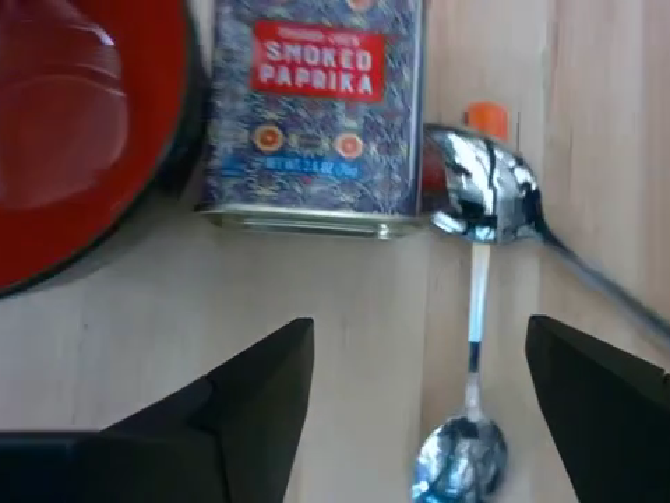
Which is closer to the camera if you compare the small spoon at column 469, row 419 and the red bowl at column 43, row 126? Closer: the red bowl
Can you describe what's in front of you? I see a patterned smoked paprika tin, part of a red bowl with a black rim, a shiny metal ladle and a metal spoon on a pale wooden surface, with my dark gripper fingers at the bottom.
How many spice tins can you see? Just one.
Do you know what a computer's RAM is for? It temporarily holds the data and programs the computer is currently using.
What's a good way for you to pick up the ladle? I should grip it firmly by its handle, since its rounded, shiny bowl could slip.
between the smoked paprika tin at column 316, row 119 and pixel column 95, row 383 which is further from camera Pixel column 95, row 383, it's more distant.
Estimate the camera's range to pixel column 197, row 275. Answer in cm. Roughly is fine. Around 17 centimetres.
